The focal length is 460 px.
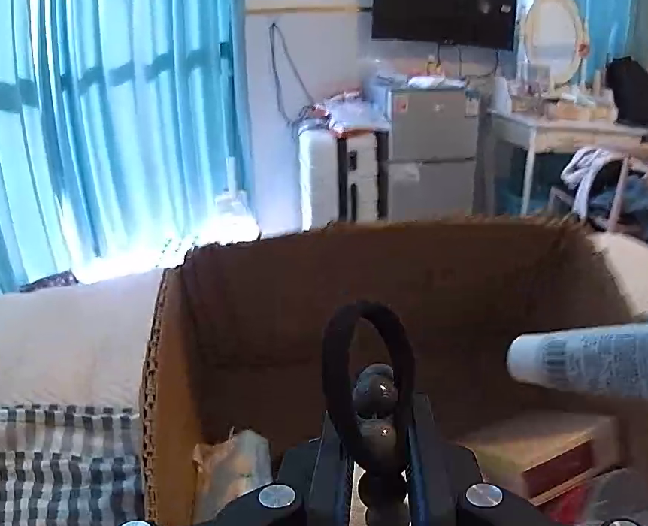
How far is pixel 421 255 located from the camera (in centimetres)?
27.0

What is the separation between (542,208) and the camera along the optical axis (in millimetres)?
1874

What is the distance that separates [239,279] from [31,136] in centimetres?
189.1

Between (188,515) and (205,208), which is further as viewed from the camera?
(205,208)

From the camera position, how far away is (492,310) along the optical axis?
1.062ft

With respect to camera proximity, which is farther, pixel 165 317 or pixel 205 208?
pixel 205 208

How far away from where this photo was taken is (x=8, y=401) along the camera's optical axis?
0.34m

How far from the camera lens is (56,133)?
180.2 centimetres

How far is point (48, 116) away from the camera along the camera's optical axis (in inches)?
68.45

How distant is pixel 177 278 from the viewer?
249 mm

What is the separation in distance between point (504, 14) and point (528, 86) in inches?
15.11

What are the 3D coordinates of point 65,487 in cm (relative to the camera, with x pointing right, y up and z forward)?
(-20.3, -16.4, 28.2)

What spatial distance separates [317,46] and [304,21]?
131 mm

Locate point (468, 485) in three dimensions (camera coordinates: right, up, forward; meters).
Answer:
(0.027, -0.043, 0.079)

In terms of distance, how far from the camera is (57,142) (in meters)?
1.82

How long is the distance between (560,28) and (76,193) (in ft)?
8.16

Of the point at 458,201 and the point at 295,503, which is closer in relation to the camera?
the point at 295,503

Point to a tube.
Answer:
(608,366)
